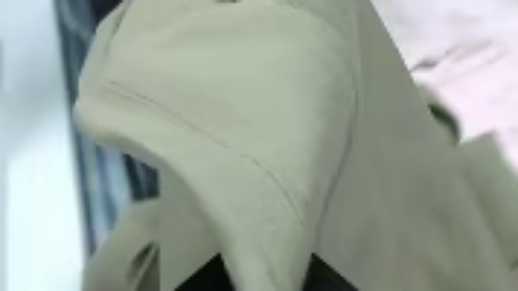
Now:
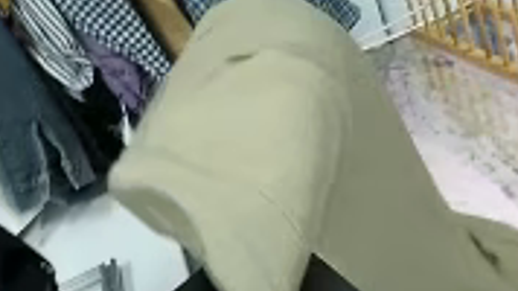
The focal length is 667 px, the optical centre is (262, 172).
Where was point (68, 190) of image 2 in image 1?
out of view
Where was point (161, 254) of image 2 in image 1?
[31, 34]
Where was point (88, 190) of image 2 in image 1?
out of view
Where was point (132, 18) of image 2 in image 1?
out of view
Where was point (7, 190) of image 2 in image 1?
out of view
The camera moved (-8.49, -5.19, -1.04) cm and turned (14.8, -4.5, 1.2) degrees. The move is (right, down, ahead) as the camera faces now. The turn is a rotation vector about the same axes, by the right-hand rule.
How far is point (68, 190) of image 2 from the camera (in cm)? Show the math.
Match in image 1: out of view, so can't triangulate
Depth by eye ≈ 102.3 cm
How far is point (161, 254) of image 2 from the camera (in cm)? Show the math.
Match in image 1: (31, 34)
Lens distortion: small
Without the rotation = (31, 34) rotated by (-14.8, 4.5, -1.2) degrees = (91, 214)
Shift in x = 91 - 161 = -70 px
Pixels from centre = 91 - 262 = -171 px
Depth = (focal length · move right - pixels from centre · move ahead) / shift = (667 · (-8.49) - (-171) · (-1.04)) / (-70) = (-5662.83 - 177.84) / (-70) = -5840.67 / (-70) = 83.4 cm
